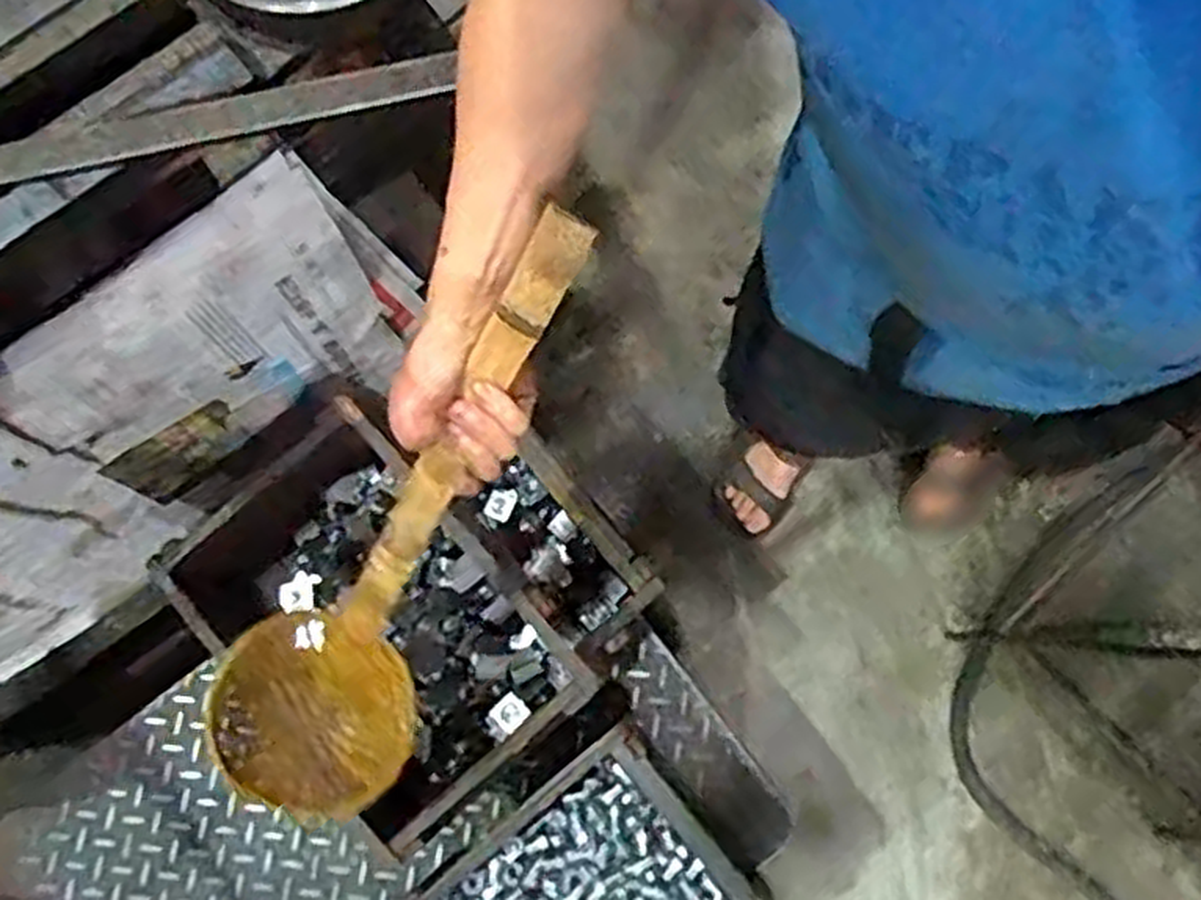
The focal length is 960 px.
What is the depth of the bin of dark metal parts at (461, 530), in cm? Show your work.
Edges: (326, 389), (593, 696)
Real size ~ 38.0 cm
Size in the image = sqrt((593 - 326)**2 + (696 - 389)**2) = 407 px
Depth = focal length * real size / size in the image = 960 * 38.0 / 407 = 89.6 cm
